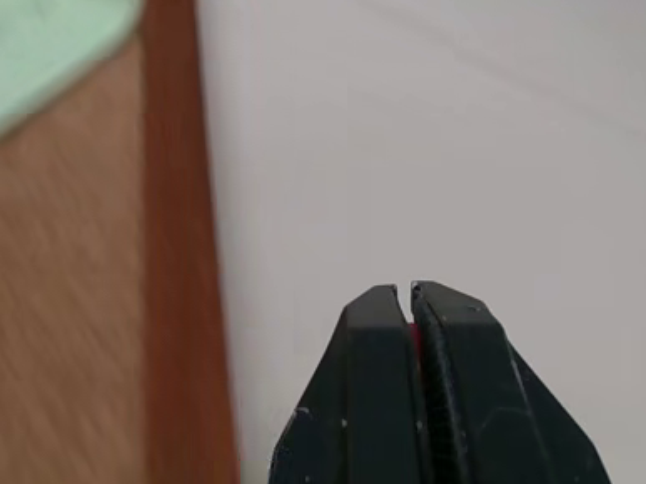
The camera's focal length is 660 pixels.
What's the camera depth reading for pixel x=79, y=386? A rough figure will do. 13 centimeters
What is the true 3D distance from pixel x=167, y=54 to pixel x=14, y=194? A rough figure will do. 7 centimeters
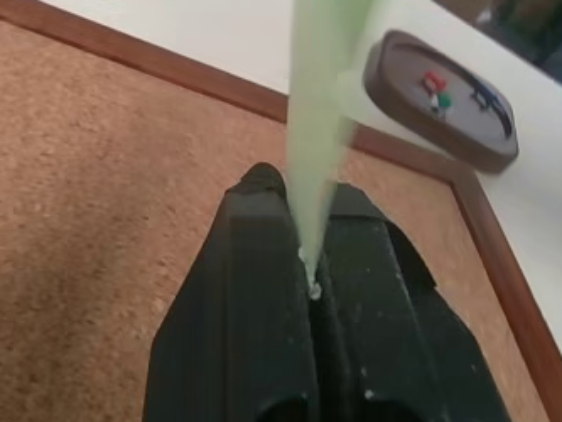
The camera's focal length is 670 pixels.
What's the camera depth reading for pixel x=208, y=124? A rough figure will do. 24 centimeters
What is the true 3D distance from pixel x=37, y=365 to pixel x=468, y=284? A rough figure will do. 16 centimeters
